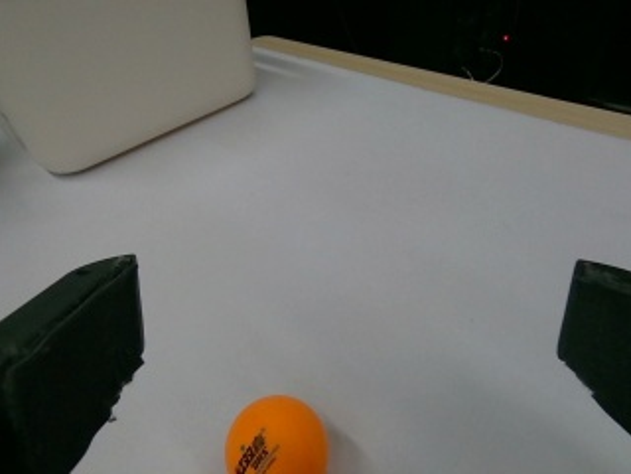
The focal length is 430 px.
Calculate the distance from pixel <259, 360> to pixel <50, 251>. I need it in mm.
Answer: About 188 mm
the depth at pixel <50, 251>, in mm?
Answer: About 302 mm
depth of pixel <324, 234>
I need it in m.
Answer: About 0.294 m
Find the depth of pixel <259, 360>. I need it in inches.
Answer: About 8.7 in
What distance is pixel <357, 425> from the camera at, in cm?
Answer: About 19.2 cm
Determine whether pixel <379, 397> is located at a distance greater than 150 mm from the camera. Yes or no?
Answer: Yes
